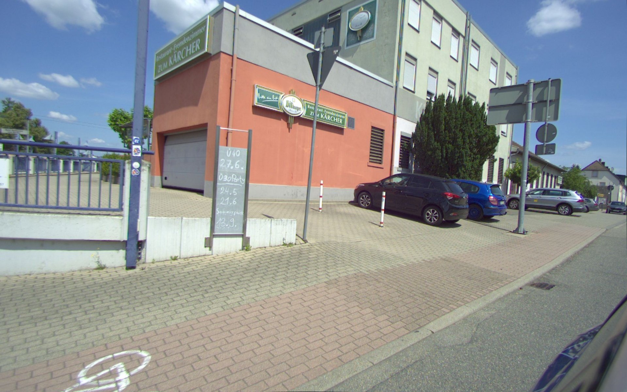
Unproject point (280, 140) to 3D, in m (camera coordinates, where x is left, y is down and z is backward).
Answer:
(0.95, -1.64, -10.64)

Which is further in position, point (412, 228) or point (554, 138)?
point (554, 138)

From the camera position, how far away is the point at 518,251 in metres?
7.57

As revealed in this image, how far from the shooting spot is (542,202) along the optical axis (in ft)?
70.9

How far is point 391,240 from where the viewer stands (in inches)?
284

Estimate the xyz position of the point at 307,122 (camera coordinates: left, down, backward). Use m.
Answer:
(0.05, -2.35, -11.40)

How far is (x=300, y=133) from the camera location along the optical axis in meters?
11.2

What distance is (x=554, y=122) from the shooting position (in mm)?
10040

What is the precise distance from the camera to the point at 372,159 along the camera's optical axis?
14.2 m

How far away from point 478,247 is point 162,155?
37.7ft

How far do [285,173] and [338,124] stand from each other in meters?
3.09

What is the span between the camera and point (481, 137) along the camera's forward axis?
1466 centimetres

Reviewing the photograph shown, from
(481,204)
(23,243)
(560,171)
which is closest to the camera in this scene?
(23,243)

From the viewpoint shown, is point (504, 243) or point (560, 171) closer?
point (504, 243)

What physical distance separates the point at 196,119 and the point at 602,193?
7174cm

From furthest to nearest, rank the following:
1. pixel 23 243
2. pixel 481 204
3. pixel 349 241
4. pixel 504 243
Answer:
pixel 481 204, pixel 504 243, pixel 349 241, pixel 23 243

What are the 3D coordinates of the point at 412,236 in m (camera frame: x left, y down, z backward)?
(-2.50, 1.04, -7.89)

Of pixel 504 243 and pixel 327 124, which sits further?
pixel 327 124

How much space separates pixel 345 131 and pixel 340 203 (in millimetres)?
2857

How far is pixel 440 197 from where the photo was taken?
9.79 meters

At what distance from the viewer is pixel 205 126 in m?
10.1

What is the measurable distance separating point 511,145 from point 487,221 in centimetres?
1954

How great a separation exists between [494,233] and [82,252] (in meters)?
10.0
